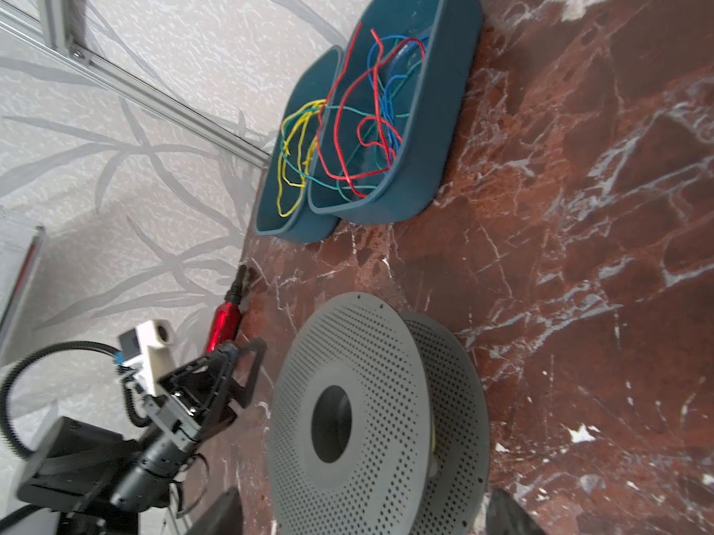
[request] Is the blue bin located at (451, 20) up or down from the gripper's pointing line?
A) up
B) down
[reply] A
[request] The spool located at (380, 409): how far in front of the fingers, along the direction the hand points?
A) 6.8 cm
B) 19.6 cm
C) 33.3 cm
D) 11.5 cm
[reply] D
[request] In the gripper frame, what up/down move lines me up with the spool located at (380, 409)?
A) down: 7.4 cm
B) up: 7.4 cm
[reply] A
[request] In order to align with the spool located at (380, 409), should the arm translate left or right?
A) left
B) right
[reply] B
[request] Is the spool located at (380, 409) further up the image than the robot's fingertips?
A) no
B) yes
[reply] B
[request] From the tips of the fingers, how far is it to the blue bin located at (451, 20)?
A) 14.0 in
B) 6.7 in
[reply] A
